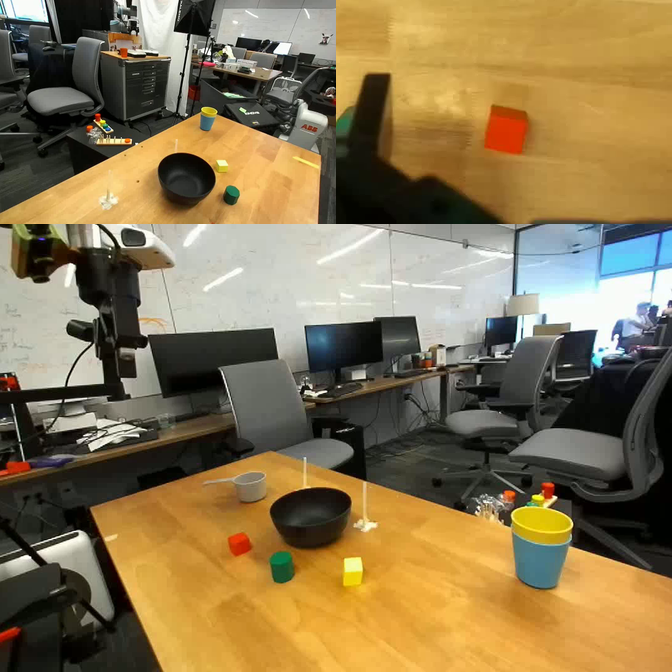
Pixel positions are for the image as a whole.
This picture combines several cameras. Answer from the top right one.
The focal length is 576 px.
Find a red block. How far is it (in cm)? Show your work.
Position in the image: (507, 130)
Edge pixels: (502, 153), (511, 107)
Span in the image = √((511 - 502)² + (153 - 107)²) = 47 px
Real span ≈ 4.0 cm
Depth = focal length × real span / span in the image = 576 × 4.0 / 47 = 49.0 cm
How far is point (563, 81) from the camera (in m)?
0.518
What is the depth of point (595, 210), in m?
0.535
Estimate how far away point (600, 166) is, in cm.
52.7
